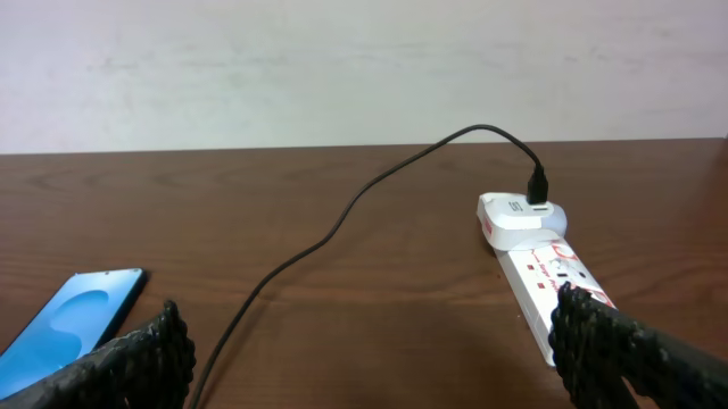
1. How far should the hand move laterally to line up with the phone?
23.8 centimetres to the left
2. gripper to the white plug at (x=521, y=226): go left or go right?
Right
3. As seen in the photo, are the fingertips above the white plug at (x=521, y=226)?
No
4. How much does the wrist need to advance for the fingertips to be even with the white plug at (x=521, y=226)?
21.3 centimetres
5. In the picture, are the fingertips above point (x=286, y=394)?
Yes
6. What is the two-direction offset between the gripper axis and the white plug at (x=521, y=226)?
13.9 centimetres to the right and 8.1 centimetres down
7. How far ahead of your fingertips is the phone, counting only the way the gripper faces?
16.2 centimetres
